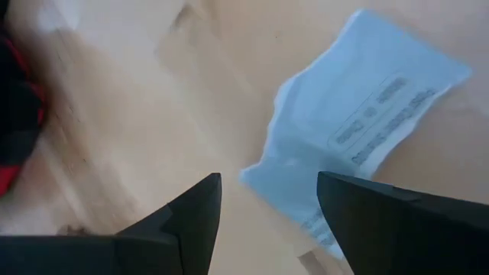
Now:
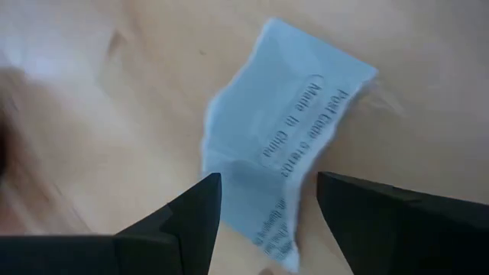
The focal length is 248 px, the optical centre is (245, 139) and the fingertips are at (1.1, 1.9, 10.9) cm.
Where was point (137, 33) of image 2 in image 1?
[209, 10]
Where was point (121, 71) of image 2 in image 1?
[186, 44]
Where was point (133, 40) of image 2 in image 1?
[203, 16]
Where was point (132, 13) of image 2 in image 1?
out of view
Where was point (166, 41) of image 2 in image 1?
[240, 21]
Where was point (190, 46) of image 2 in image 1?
[265, 29]
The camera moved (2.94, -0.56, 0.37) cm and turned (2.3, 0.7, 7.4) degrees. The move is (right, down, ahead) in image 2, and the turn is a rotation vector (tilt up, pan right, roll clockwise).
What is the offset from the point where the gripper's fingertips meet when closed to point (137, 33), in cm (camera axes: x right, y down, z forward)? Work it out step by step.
In image 1: (209, 10)
Lens distortion: small
Without the rotation = (209, 10) rotated by (-2.3, -0.7, -7.4) degrees = (191, 28)
Shift in x = 191 - 137 = 54 px
Pixels from centre = 191 - 245 = -54 px
Depth = (focal length * move right - pixels from centre * move ahead) / shift = (248 * 2.94 - (-54) * 0.37) / 54 = (729.12 - (-19.98)) / 54 = 749.1 / 54 = 13.9 cm
Right of the camera = (x - centre x) * depth / focal length = (137 - 245) * 13.9 / 248 = -6.1 cm
Down from the camera = (y - centre y) * depth / focal length = (33 - 139) * 13.9 / 248 = -5.9 cm
Offset = (right, down, depth) - fingertips = (-6.1, -5.9, 13.9) - (1.1, 1.9, 10.9) = (-7.2, -7.8, 3.0) cm
Between the fingers? no
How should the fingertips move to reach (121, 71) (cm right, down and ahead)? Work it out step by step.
In image 1: (186, 44)
Lens distortion: small
Without the rotation = (186, 44) rotated by (-2.3, -0.7, -7.4) degrees = (173, 63)
Shift in x = 173 - 121 = 52 px
Pixels from centre = 173 - 245 = -72 px
Depth = (focal length * move right - pixels from centre * move ahead) / shift = (248 * 2.94 - (-72) * 0.37) / 52 = (729.12 - (-26.64)) / 52 = 755.76 / 52 = 14.5 cm
Right of the camera = (x - centre x) * depth / focal length = (121 - 245) * 14.5 / 248 = -7.2 cm
Down from the camera = (y - centre y) * depth / focal length = (71 - 139) * 14.5 / 248 = -4.0 cm
Offset = (right, down, depth) - fingertips = (-7.2, -4.0, 14.5) - (1.1, 1.9, 10.9) = (-8.3, -5.9, 3.6) cm
Between the fingers? no
